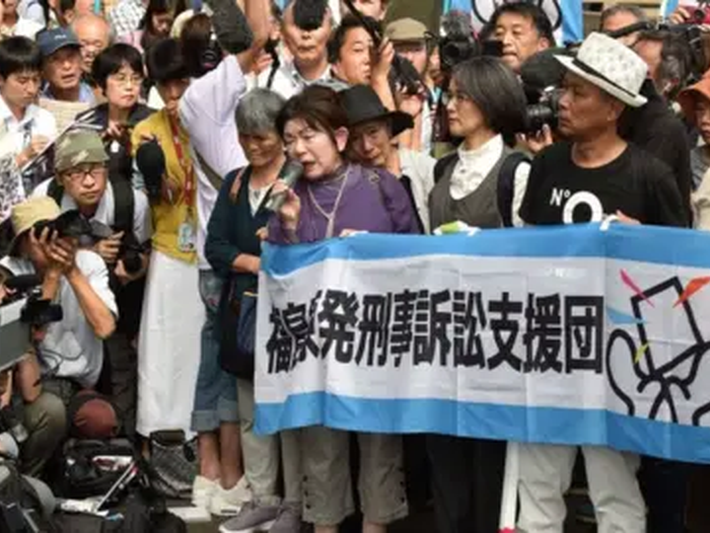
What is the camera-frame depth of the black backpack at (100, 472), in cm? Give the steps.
Edge pixels: (58, 461), (134, 461)
Real span across the view ≈ 35.3 cm
Span in the image = 134 - 58 = 76 px
Focal length ≈ 1900 px
Distance from the camera = focal length · real span / span in the image = 1900 · 35.3 / 76 = 882.5 cm
